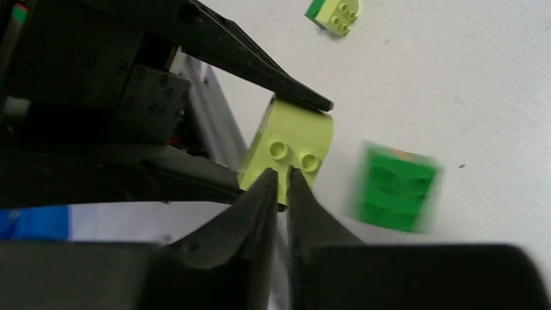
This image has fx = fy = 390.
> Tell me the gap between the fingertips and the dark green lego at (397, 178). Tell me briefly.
About 0.059 m from the dark green lego at (397, 178).
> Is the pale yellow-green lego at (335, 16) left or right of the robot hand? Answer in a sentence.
Pretty sure it's right.
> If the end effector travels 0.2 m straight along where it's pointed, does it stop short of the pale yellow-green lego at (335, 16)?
yes
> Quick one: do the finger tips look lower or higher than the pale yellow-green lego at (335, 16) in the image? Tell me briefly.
In the image, the finger tips appear lower than the pale yellow-green lego at (335, 16).
